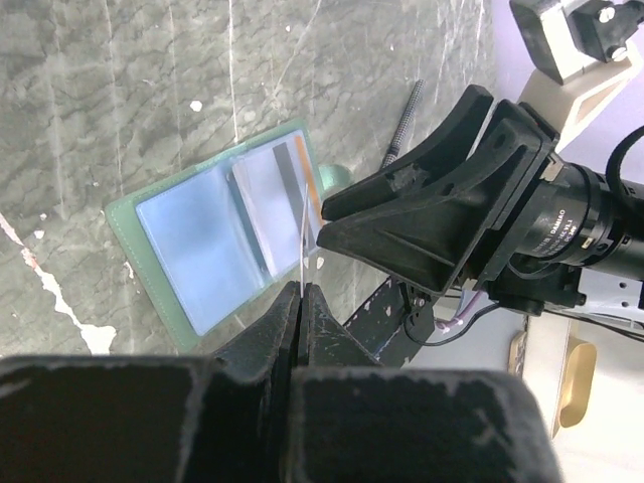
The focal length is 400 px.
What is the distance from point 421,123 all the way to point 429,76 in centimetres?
5.2

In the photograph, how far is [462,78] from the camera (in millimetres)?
491

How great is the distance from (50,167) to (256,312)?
16.1 cm

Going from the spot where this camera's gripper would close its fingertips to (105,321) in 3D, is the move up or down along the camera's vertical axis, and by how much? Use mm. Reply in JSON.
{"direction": "down", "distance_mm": 24}

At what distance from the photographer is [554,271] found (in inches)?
15.27

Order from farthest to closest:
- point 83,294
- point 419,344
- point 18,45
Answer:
point 419,344, point 83,294, point 18,45

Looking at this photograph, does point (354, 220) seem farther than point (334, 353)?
Yes

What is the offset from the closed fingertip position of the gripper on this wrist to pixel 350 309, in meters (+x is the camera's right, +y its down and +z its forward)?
(0.027, 0.044, 0.230)

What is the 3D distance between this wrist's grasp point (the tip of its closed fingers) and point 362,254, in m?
0.085

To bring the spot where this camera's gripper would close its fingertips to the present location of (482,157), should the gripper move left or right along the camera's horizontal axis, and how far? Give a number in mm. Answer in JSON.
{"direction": "right", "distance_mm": 76}

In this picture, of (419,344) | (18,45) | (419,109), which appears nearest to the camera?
(18,45)

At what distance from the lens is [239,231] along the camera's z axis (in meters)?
0.266

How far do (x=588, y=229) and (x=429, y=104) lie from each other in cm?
27.1

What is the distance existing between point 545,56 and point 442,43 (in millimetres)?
298

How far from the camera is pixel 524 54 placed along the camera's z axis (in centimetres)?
58.5

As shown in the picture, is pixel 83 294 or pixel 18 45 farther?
pixel 83 294

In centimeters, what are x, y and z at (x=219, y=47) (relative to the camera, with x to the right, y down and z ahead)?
(-6.3, -12.3, 24.5)

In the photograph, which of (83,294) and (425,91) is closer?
(83,294)

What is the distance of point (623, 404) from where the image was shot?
87.4cm

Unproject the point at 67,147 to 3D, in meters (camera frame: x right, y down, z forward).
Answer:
(-0.125, -0.048, 0.193)

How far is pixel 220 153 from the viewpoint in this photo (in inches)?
9.98

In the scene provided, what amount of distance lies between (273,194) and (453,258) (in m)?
0.130

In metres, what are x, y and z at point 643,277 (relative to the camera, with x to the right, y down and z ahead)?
(0.195, 0.020, 0.235)

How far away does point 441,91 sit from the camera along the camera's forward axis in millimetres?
454

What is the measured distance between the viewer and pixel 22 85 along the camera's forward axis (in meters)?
0.177

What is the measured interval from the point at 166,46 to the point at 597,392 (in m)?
1.073

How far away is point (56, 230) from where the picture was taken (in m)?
0.194
